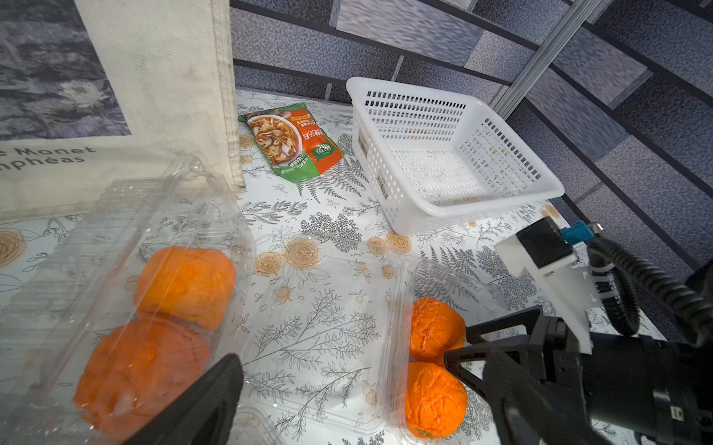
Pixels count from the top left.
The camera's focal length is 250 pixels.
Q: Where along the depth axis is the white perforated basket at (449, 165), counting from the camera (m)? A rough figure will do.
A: 0.54 m.
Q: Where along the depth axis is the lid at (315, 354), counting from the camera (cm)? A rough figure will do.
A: 25 cm.
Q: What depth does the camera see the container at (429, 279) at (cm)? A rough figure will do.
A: 36 cm.
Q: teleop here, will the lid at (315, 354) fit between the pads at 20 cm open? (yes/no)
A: Yes.
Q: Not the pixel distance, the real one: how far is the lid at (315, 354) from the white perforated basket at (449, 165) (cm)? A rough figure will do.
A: 44 cm.
